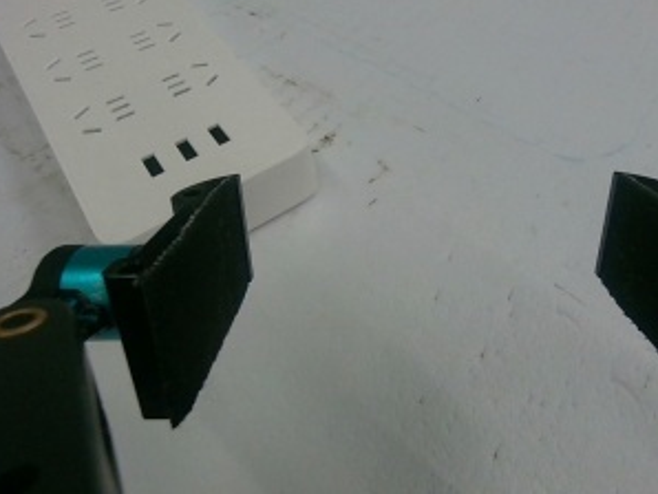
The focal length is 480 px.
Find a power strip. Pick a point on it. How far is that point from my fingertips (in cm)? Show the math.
Where the fingertips would meet: at (423, 256), depth: about 11.2 cm
Power strip: at (164, 120), depth: about 19.9 cm
Forward = object depth - fingertip depth = 19.9 - 11.2 = 8.7 cm
Right of the fingertips: about -10.1 cm
Down from the fingertips: about -5.2 cm
Total distance = sqrt(forward^2 + right^2 + down^2) = sqrt(8.7^2 + (-10.1)^2 + (-5.2)^2) = 14.3 cm
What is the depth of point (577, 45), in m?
0.281
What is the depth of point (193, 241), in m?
0.086
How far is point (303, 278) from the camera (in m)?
0.190
